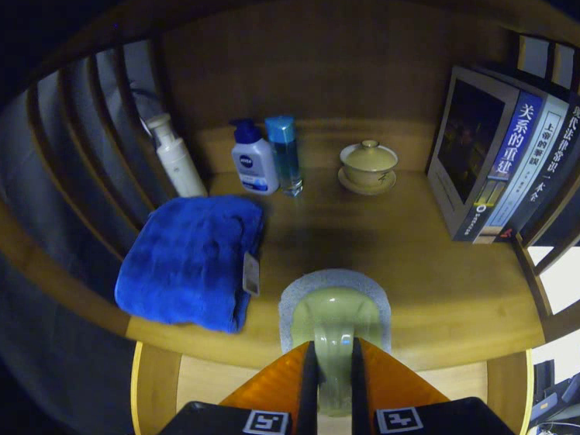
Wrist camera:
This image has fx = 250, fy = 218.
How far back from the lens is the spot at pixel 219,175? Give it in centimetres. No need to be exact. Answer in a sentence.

In camera coordinates, the spot at pixel 219,175 has a depth of 49 centimetres.

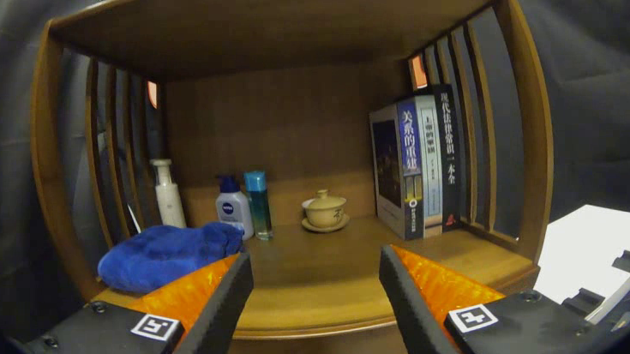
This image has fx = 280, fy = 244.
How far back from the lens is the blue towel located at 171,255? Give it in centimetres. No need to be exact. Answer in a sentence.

In camera coordinates, the blue towel located at 171,255 has a depth of 31 centimetres.

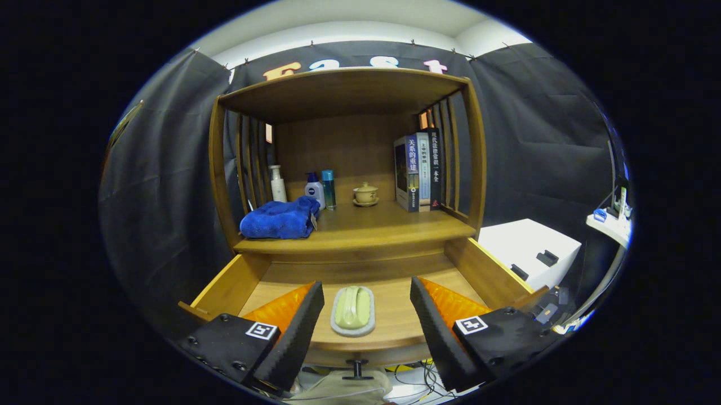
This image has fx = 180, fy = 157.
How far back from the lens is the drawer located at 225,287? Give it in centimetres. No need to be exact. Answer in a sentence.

In camera coordinates, the drawer located at 225,287 has a depth of 25 centimetres.

